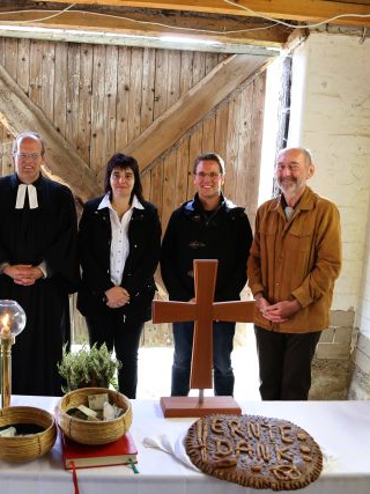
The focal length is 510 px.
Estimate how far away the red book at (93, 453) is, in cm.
146.5
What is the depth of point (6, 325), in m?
1.59
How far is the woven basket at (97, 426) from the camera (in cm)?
146.3
